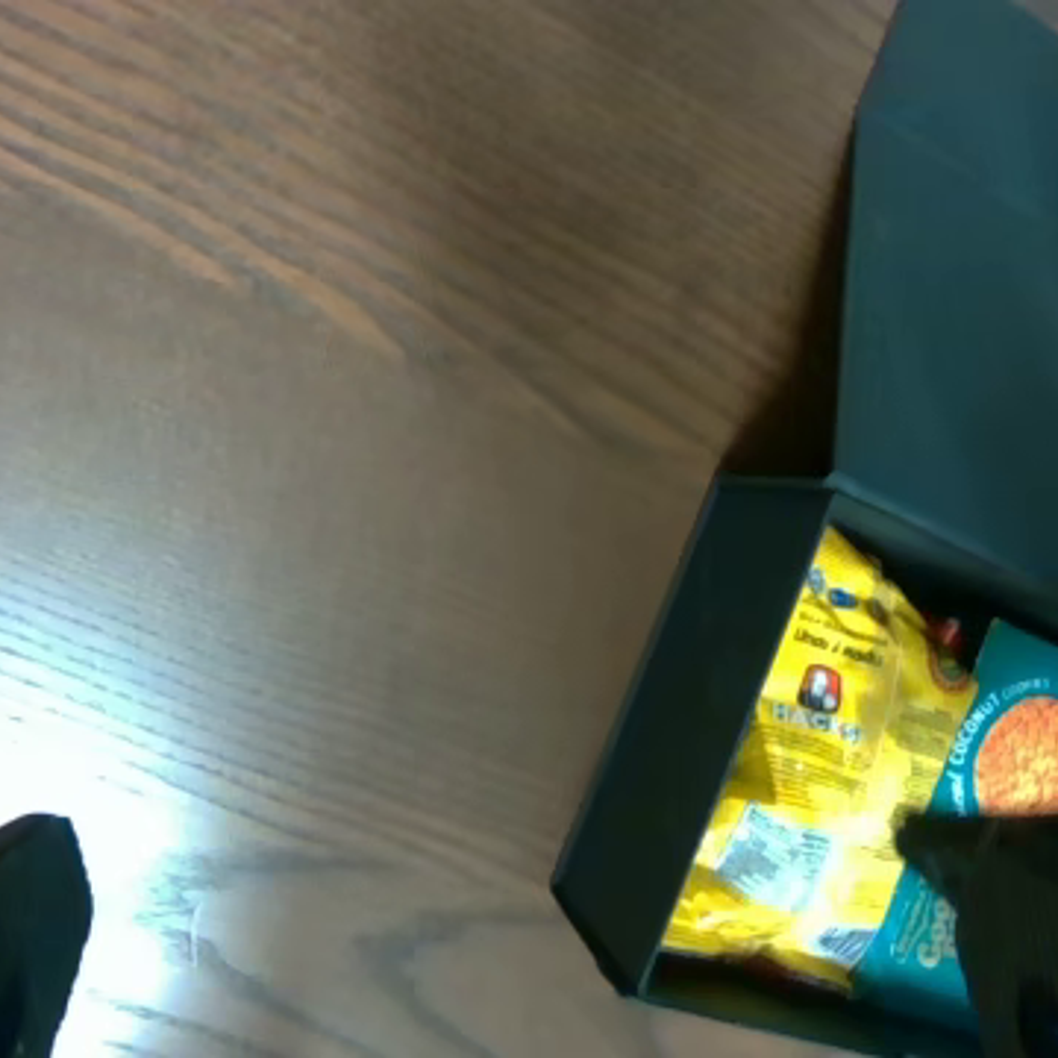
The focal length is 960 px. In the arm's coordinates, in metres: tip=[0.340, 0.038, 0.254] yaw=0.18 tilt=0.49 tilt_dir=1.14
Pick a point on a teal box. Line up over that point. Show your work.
Teal box: pixel (1027, 753)
Where the gripper would land: (303, 578)
Error right in the picture ≈ 0.279 m
Error up in the picture ≈ -0.072 m
Picture right, in the arm's axes = (cos(yaw), sin(yaw)) = (cos(0.18), sin(0.18)) = (0.984, 0.179)
Picture up, in the arm's axes = (-sin(yaw), cos(yaw)) = (-0.179, 0.984)
Move = error right · picture right + error up · picture up = 0.279 · (0.984, 0.179) + (-0.072) · (-0.179, 0.984) = (0.287, -0.021) m
New position = tip + move = (0.340, 0.038) + (0.287, -0.021) = (0.627, 0.017) m
Length of the move = √(0.287² + (-0.021)²) = 0.288 m
Lined up to begin with (within 0.02 m)? 0.288 ≥ 0.02, so no
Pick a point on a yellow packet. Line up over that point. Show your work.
Yellow packet: pixel (865, 700)
Where the gripper would land: (303, 578)
Error right in the picture ≈ 0.195 m
Error up in the picture ≈ -0.043 m
Picture right, in the arm's axes = (cos(yaw), sin(yaw)) = (cos(0.18), sin(0.18)) = (0.984, 0.179)
Picture up, in the arm's axes = (-sin(yaw), cos(yaw)) = (-0.179, 0.984)
Move = error right · picture right + error up · picture up = 0.195 · (0.984, 0.179) + (-0.043) · (-0.179, 0.984) = (0.200, -0.007) m
New position = tip + move = (0.340, 0.038) + (0.200, -0.007) = (0.540, 0.031) m
Length of the move = √(0.200² + (-0.007)²) = 0.200 m
Lined up to begin with (within 0.02 m)? 0.200 ≥ 0.02, so no
